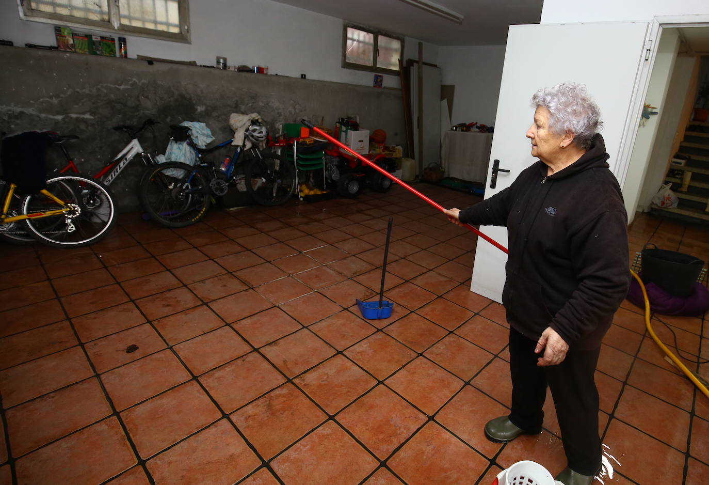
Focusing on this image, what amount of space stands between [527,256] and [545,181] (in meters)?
0.28

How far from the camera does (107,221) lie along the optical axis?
3789mm

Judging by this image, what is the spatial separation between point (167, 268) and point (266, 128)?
2.44 m

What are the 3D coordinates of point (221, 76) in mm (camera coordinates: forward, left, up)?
(4652, 1624, 2031)

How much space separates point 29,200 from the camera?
3.29 metres

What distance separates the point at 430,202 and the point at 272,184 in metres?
3.37

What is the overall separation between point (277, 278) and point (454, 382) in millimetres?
1685

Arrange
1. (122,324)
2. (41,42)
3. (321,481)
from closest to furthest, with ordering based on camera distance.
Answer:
(321,481) → (122,324) → (41,42)

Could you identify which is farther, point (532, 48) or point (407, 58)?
point (407, 58)

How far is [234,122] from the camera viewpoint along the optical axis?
15.5ft

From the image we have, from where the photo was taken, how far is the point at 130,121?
4.13 metres

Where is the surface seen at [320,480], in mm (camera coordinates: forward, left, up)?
(1578, 142, -984)

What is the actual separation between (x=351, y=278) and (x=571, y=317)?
224 centimetres

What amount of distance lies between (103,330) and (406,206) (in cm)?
408

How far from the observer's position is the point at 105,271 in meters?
3.11

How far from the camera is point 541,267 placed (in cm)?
135

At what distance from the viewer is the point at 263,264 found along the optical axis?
346 centimetres

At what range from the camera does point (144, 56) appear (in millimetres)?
4090

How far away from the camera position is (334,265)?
3.54 meters

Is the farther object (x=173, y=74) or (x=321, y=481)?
(x=173, y=74)

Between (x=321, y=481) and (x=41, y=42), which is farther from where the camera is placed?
(x=41, y=42)

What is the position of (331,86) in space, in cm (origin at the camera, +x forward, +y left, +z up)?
(595, 36, 243)

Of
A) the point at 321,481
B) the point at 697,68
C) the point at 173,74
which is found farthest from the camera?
the point at 697,68
